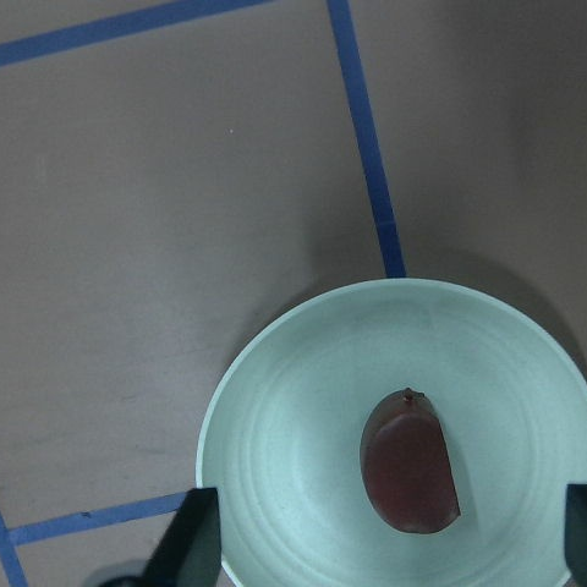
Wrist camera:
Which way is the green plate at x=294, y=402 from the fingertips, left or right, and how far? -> Measured sideways from the fingers, the position of the green plate at x=294, y=402 is 1.5 in to the left.
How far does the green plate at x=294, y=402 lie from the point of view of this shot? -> From where the picture was taken, the green plate at x=294, y=402 is about 11.5 in away.
